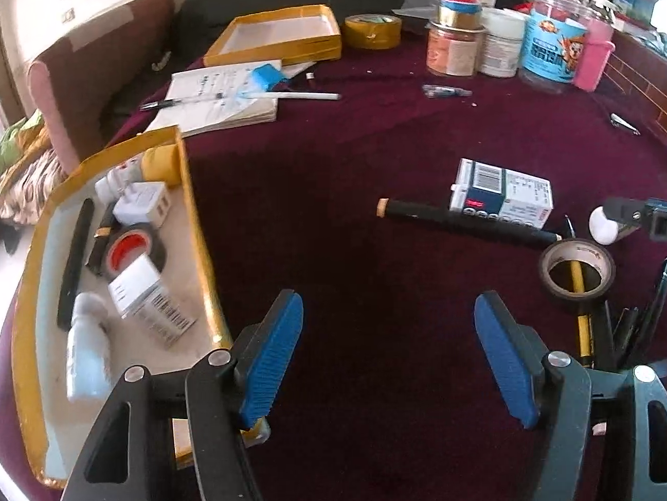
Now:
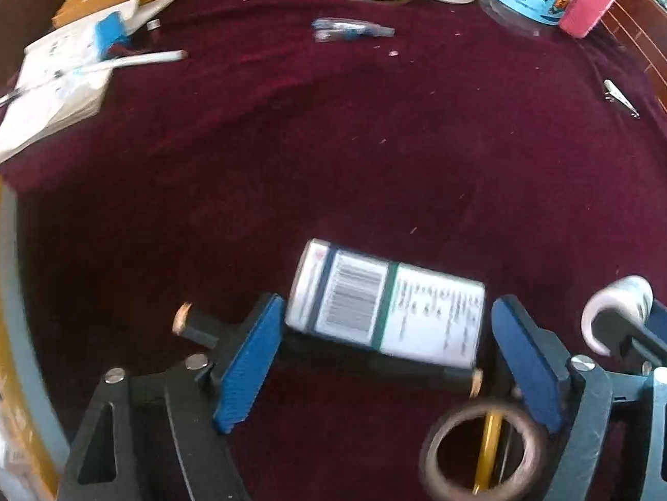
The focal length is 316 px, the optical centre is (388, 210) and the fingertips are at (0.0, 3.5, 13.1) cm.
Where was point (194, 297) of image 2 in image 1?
[385, 202]
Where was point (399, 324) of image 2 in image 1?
[512, 188]
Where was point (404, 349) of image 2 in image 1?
[516, 199]
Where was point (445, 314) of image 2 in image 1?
[532, 187]
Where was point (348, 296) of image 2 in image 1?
[486, 176]
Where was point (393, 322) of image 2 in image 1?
[509, 187]
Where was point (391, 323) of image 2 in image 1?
[508, 188]
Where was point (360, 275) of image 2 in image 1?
[490, 170]
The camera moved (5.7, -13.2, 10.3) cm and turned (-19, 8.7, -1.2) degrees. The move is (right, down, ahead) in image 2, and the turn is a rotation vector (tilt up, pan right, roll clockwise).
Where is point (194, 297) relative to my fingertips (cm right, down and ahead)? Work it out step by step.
Match in image 1: (385, 202)
Lens distortion: significant, but it mostly cancels in the depth
Corrected for the turn = (385, 202) rotated by (19, -8.7, 1.2) degrees = (336, 90)
Parallax in y = 90 - 297 = -207 px
Pixels from centre = 90 - 210 = -120 px
Depth = (focal length · move down - pixels from centre · move ahead) / parallax = (316 · (-13.2) - (-120) · 10.3) / (-207) = (-4171.2 - (-1236)) / (-207) = -2935.2 / (-207) = 14.2 cm
Right of the camera ≈ -10.4 cm
Down from the camera ≈ 4.7 cm
Offset = (right, down, depth) - fingertips = (-10.4, 4.7, 14.2) - (0.0, 3.5, 13.1) = (-10.4, 1.2, 1.1) cm
Between the fingers? no
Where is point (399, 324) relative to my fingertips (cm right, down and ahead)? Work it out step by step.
Match in image 1: (512, 188)
Lens distortion: small
Corrected for the turn = (512, 188) rotated by (19, -8.7, 1.2) degrees = (468, 82)
Parallax in y = 82 - 324 = -242 px
Pixels from centre = 82 - 210 = -128 px
Depth = (focal length · move down - pixels from centre · move ahead) / parallax = (316 · (-13.2) - (-128) · 10.3) / (-242) = (-4171.2 - (-1318.4)) / (-242) = -2852.8 / (-242) = 11.8 cm
Right of the camera = (x - centre x) · depth / focal length = (399 - 388) · 11.8 / 316 = 0.4 cm
Down from the camera = (y - centre y) · depth / focal length = (324 - 210) · 11.8 / 316 = 4.3 cm
Offset = (right, down, depth) - fingertips = (0.4, 4.3, 11.8) - (0.0, 3.5, 13.1) = (0.4, 0.8, -1.3) cm
Between the fingers? yes
